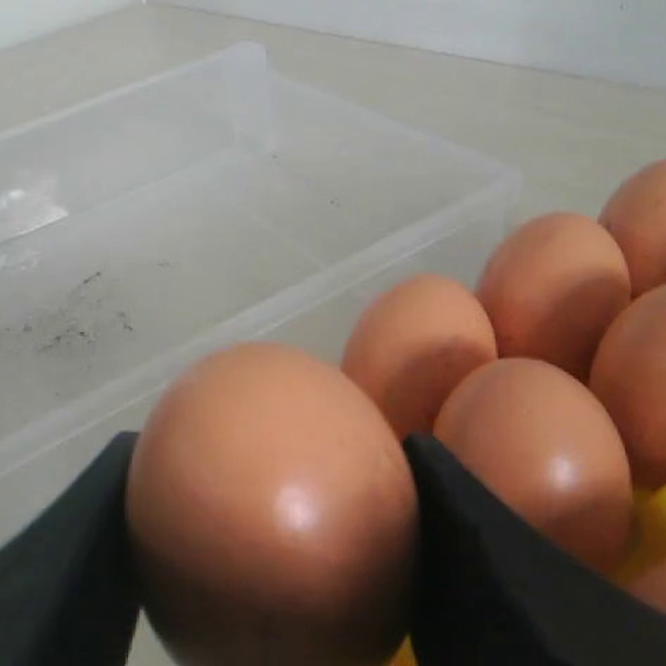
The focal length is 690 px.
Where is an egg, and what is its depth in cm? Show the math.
Position in the image: (273, 518)
Opposite edges: (127, 504), (416, 504)
Size in pixels = 416 - 127 = 289 px
Real size ≈ 4.0 cm
Distance = focal length * real size / size in pixels = 690 * 4.0 / 289 = 9.6 cm
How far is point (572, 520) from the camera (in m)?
0.135
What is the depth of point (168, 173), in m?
0.441
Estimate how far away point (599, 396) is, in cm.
17.6
